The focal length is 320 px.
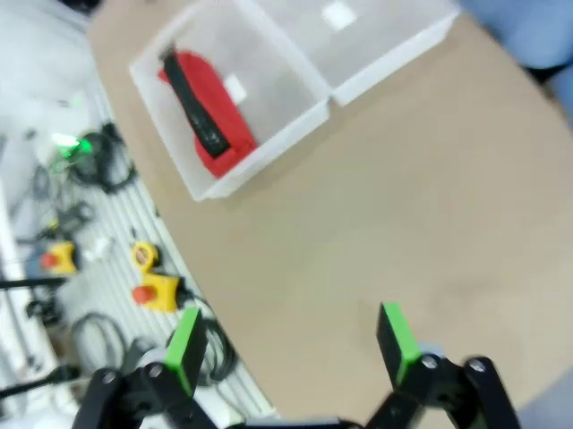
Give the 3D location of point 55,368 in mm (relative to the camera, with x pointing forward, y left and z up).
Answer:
(683, 654, -416)

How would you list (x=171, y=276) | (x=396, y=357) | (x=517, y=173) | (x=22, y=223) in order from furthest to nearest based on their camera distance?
(x=22, y=223) → (x=171, y=276) → (x=517, y=173) → (x=396, y=357)

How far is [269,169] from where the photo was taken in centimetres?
46.0

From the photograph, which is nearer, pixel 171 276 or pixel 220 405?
pixel 220 405

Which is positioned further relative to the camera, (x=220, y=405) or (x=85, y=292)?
(x=85, y=292)

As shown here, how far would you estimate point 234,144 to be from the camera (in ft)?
1.35

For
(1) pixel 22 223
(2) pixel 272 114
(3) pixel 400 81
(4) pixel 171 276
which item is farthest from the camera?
(1) pixel 22 223

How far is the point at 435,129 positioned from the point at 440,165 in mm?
50

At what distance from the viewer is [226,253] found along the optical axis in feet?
1.57

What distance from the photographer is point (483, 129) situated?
367mm

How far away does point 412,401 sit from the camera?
86 millimetres

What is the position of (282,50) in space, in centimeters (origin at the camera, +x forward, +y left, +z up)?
(42.5, 0.6, 24.7)

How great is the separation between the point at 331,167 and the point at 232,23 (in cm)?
31.8

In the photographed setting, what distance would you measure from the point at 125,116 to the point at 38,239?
548 mm

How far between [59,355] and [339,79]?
1032 mm

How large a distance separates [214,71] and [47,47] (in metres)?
1.67

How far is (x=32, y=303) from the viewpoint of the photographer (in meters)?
0.73

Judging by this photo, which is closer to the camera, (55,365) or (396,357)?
(396,357)

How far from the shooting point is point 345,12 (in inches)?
16.85

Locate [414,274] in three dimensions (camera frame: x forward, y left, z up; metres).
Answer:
(0.394, -0.165, -0.069)

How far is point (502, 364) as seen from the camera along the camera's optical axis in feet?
1.13

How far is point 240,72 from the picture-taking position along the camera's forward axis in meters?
0.48

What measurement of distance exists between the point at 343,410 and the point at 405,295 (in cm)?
19.3
